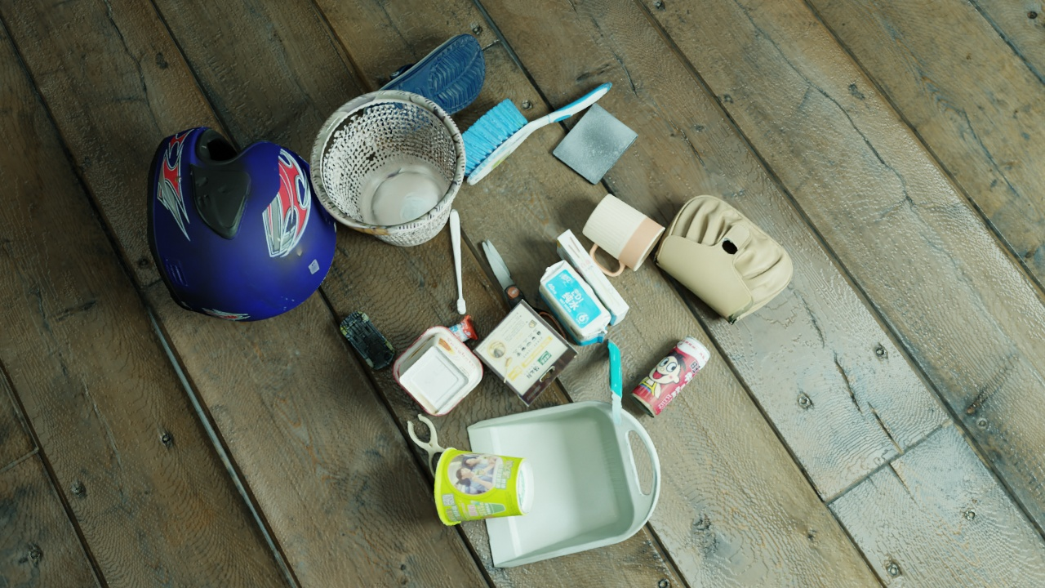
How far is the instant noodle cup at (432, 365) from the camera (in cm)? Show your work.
Opposite edges: (411, 396), (464, 344)
Actual span ≈ 11.3 cm
Span in pixels = √((464 - 411)² + (396 - 344)²) = 74 px
Focal length ≈ 750 px
Distance from the camera = focal length × actual span / span in pixels = 750 × 11.3 / 74 = 114.5 cm
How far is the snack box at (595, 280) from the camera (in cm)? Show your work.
Opposite edges: (560, 234), (623, 319)
Actual span ≈ 16.8 cm
Span in pixels = √((623 - 560)² + (319 - 234)²) = 106 px
Distance from the camera = focal length × actual span / span in pixels = 750 × 16.8 / 106 = 118.9 cm
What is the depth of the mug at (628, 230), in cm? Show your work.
Opposite edges: (644, 214), (605, 274)
Actual span ≈ 11.5 cm
Span in pixels = √((644 - 605)² + (274 - 214)²) = 72 px
Distance from the camera = focal length × actual span / span in pixels = 750 × 11.5 / 72 = 119.8 cm
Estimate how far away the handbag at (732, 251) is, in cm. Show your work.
Opposite edges: (675, 215), (776, 296)
Actual span ≈ 20.5 cm
Span in pixels = √((776 - 675)² + (296 - 215)²) = 129 px
Distance from the camera = focal length × actual span / span in pixels = 750 × 20.5 / 129 = 119.2 cm
